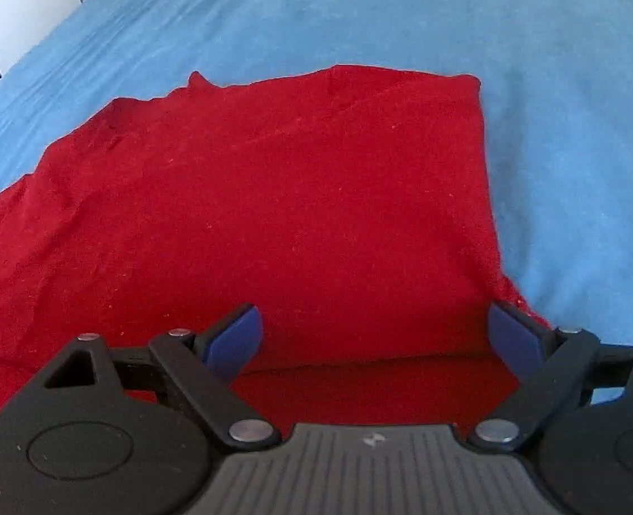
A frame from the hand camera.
Please report the distance between the lens and the surface at column 532, row 269. Report lengths in centimetres. Roughly is fine.
14
Find the real distance, not the image one, between the surface at column 353, row 361 and the surface at column 443, row 152. Report lengths in centimetres. Roughly is fine.
10
The surface at column 55, row 51: how much farther than the surface at column 568, row 310? Report lengths in centimetres. Roughly is fine.
55
